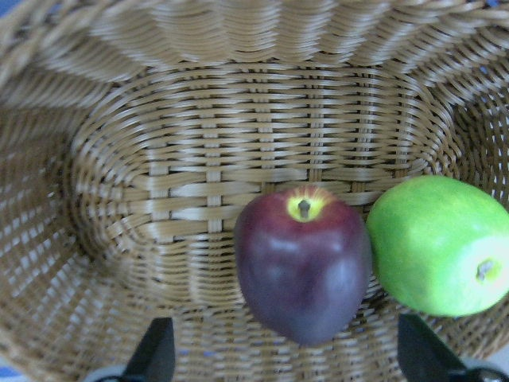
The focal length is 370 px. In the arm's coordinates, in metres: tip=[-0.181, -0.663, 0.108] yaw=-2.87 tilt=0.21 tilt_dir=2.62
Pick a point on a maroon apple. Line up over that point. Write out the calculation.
Maroon apple: pixel (301, 267)
Where the gripper would land: (271, 291)
Gap right in the image ≈ 0.014 m
Gap up in the image ≈ 0.015 m
Image right, in the arm's axes = (cos(yaw), sin(yaw)) = (cos(-2.87), sin(-2.87)) = (-0.963, -0.268)
Image up, in the arm's axes = (-sin(yaw), cos(yaw)) = (0.268, -0.963)
Move = gap right · image right + gap up · image up = 0.014 · (-0.963, -0.268) + 0.015 · (0.268, -0.963) = (-0.009, -0.018) m
Target = tip + move = (-0.181, -0.663) + (-0.009, -0.018) = (-0.190, -0.681) m
Length of the move = √((-0.009)² + (-0.018)²) = 0.02012 m
Lined up before moving (within 0.02 m)? 0.02012 ≥ 0.02, so no
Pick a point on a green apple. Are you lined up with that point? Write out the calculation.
Green apple: pixel (442, 242)
Where the gripper would land: (271, 291)
Gap right in the image ≈ 0.092 m
Gap up in the image ≈ 0.020 m
Image right, in the arm's axes = (cos(yaw), sin(yaw)) = (cos(-2.87), sin(-2.87)) = (-0.963, -0.268)
Image up, in the arm's axes = (-sin(yaw), cos(yaw)) = (0.268, -0.963)
Move = gap right · image right + gap up · image up = 0.092 · (-0.963, -0.268) + 0.020 · (0.268, -0.963) = (-0.083, -0.044) m
Target = tip + move = (-0.181, -0.663) + (-0.083, -0.044) = (-0.264, -0.707) m
Length of the move = √((-0.083)² + (-0.044)²) = 0.094 m
Lined up (within 0.02 m)? 0.094 ≥ 0.02, so no
